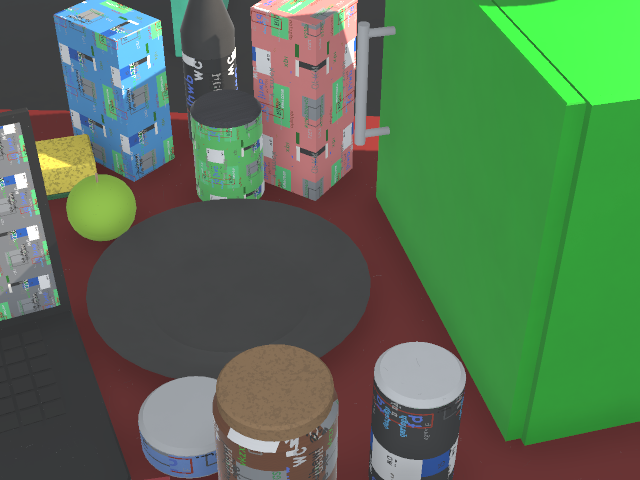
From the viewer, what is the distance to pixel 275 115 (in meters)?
1.049

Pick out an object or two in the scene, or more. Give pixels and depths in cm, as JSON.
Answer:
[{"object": "box", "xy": [305, 90], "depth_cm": 100.8}, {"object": "jar", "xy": [276, 416], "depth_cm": 66.3}]

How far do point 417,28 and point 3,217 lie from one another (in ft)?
1.294

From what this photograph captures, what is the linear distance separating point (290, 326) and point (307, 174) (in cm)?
21.1

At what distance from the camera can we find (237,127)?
1007mm

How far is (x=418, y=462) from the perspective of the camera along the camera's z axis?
0.727m

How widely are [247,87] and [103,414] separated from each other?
6.886 ft

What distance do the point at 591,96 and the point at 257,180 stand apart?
1.627 feet

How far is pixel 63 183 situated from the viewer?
1.076 m

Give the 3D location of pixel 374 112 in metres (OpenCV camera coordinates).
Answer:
(0.150, -0.350, 2.737)

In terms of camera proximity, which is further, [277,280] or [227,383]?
[277,280]

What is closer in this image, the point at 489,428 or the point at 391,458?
the point at 391,458

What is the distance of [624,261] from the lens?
2.343 feet

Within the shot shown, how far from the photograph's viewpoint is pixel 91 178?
3.301 ft

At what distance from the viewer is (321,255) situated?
39.08 inches

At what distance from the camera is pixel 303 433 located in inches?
26.21

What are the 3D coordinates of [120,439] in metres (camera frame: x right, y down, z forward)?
(-0.164, 0.164, 0.820)

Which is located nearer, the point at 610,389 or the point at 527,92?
the point at 527,92
